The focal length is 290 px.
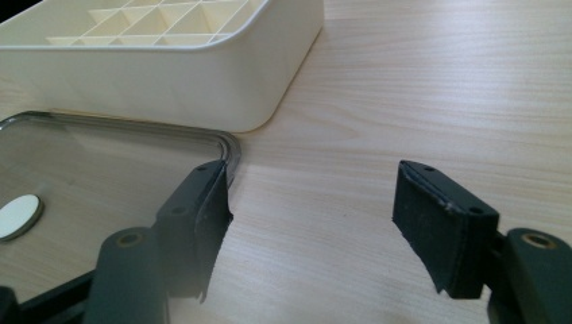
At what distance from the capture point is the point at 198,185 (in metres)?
0.081

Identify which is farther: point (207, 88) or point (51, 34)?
point (51, 34)

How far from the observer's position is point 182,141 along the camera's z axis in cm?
23.4

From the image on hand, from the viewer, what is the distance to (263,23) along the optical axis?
0.602ft

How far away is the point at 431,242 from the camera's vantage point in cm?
8.0

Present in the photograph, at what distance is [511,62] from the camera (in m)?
0.215

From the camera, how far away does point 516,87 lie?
7.85 inches

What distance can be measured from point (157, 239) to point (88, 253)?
0.513ft

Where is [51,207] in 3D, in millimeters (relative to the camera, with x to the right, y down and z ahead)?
(-174, 34, 217)

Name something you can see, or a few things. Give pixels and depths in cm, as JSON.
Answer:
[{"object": "disc", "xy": [18, 218], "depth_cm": 20.8}, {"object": "box", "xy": [167, 84], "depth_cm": 19.9}]

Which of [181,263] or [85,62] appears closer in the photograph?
[181,263]

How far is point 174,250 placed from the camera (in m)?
0.069

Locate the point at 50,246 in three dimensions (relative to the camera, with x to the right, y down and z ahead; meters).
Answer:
(-0.156, 0.056, 0.193)

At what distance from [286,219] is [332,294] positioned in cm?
4.9

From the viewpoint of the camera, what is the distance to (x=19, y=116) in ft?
1.032

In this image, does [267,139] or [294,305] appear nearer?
[294,305]

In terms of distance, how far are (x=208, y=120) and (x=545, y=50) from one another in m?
0.255

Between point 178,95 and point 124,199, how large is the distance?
83mm
